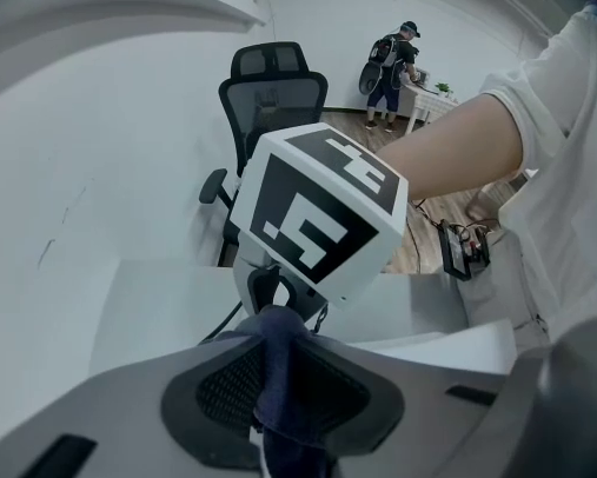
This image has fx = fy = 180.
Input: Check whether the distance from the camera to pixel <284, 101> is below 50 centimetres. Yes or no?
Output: no
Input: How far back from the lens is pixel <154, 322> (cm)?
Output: About 34.3 centimetres from the camera.
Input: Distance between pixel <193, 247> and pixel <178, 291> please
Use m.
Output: 0.536 metres
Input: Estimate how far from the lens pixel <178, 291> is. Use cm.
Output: The camera is 39.4 centimetres from pixel <178, 291>.
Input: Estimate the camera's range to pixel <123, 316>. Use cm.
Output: Its depth is about 33.0 centimetres.
